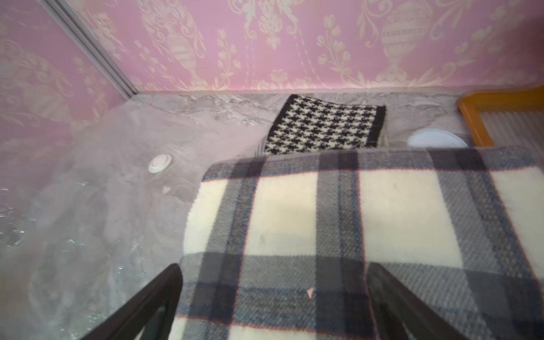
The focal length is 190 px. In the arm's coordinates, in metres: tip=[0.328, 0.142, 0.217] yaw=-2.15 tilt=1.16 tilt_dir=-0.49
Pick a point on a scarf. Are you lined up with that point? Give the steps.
Scarf: at (339, 224)
Spot straight below the gripper: (303, 313)
Error right in the image ~ 0.051 m
Error up in the image ~ 0.059 m
Image right, in the arm's axes = (cos(yaw), sin(yaw)) = (cos(-2.15), sin(-2.15)) = (-0.547, -0.837)
Image up, in the arm's axes = (-sin(yaw), cos(yaw)) = (0.837, -0.547)
Move = error right * image right + error up * image up = 0.051 * (-0.547, -0.837) + 0.059 * (0.837, -0.547) = (0.021, -0.075) m
New position = tip + move = (0.328, 0.142) + (0.021, -0.075) = (0.349, 0.067) m
Length of the move = sqrt(0.021**2 + (-0.075)**2) = 0.078 m
Lined up (within 0.02 m)? 0.078 >= 0.02, so no
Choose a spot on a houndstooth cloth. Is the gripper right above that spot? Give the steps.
Houndstooth cloth: at (323, 126)
Spot straight below the gripper: (303, 313)
Error right in the image ~ 0.073 m
Error up in the image ~ 0.287 m
Image right, in the arm's axes = (cos(yaw), sin(yaw)) = (cos(-2.15), sin(-2.15)) = (-0.547, -0.837)
Image up, in the arm's axes = (-sin(yaw), cos(yaw)) = (0.837, -0.547)
Move = error right * image right + error up * image up = 0.073 * (-0.547, -0.837) + 0.287 * (0.837, -0.547) = (0.200, -0.218) m
New position = tip + move = (0.328, 0.142) + (0.200, -0.218) = (0.528, -0.076) m
Length of the move = sqrt(0.200**2 + (-0.218)**2) = 0.296 m
Lined up (within 0.02 m)? 0.296 >= 0.02, so no
